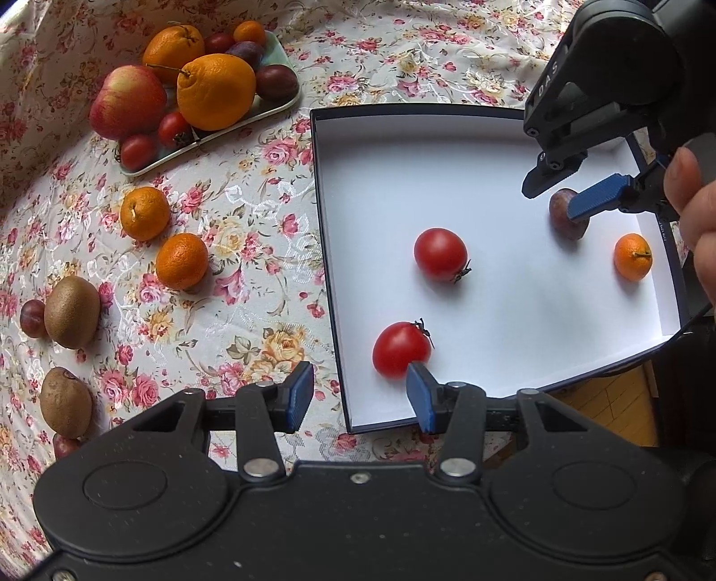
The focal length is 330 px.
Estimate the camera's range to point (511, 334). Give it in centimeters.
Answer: Roughly 22.7 centimeters from the viewpoint.
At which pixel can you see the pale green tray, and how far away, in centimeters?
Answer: (270, 109), 25.7 centimeters
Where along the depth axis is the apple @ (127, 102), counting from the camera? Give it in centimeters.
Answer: About 19.5 centimeters from the camera.
